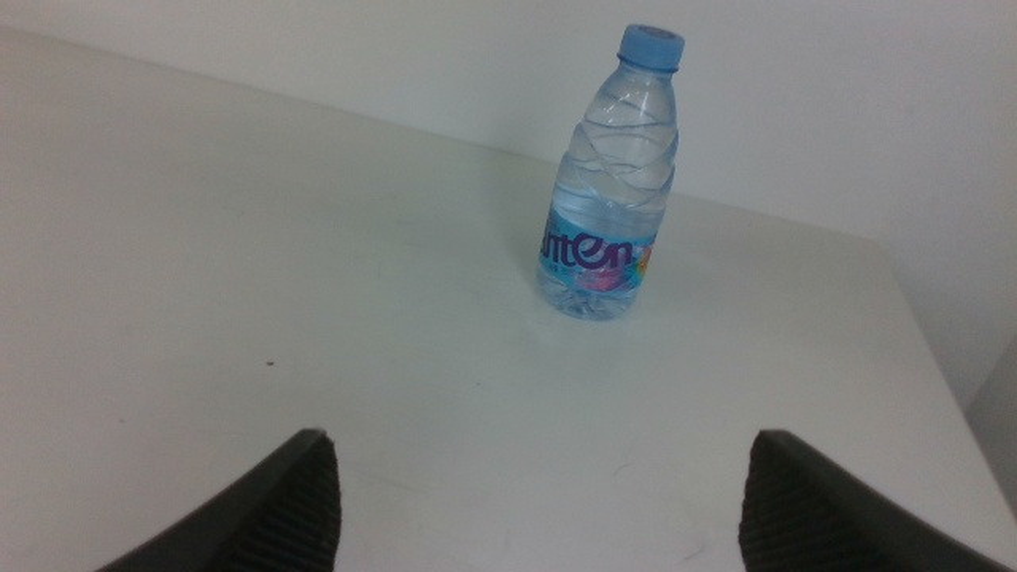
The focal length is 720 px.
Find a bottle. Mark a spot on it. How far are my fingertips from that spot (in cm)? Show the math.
Where the fingertips would meet: at (548, 476), depth ≈ 11.9 cm
Bottle: at (612, 181), depth ≈ 38.2 cm
Ahead = object depth − fingertip depth = 38.2 − 11.9 = 26.3 cm
Right of the fingertips ≈ 4.9 cm
Down from the fingertips ≈ -8.6 cm
Distance = √(ahead² + right² + down²) = √(26.3² + 4.9² + (-8.6)²) = 28.1 cm
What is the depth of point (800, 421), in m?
0.387
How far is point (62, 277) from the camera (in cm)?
38.1
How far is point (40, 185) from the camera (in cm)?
45.0
